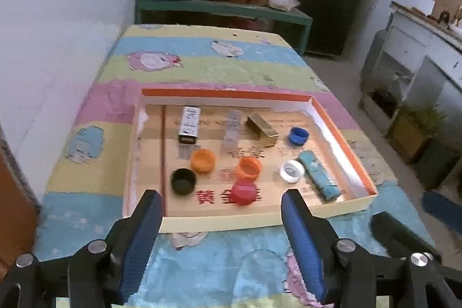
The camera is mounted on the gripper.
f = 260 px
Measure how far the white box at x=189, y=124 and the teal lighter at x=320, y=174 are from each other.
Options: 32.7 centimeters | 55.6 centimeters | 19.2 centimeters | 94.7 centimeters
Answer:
19.2 centimeters
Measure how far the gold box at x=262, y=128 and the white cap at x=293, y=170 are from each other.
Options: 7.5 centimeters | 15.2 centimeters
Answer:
7.5 centimeters
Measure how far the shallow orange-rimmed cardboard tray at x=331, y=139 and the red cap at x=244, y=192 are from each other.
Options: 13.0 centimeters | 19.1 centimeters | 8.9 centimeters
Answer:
19.1 centimeters
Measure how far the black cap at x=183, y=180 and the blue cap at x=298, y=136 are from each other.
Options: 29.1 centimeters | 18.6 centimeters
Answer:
18.6 centimeters
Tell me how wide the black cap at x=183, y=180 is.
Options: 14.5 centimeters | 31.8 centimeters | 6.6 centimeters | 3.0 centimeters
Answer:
3.0 centimeters
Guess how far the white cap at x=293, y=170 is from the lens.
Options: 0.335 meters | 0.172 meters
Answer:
0.335 meters
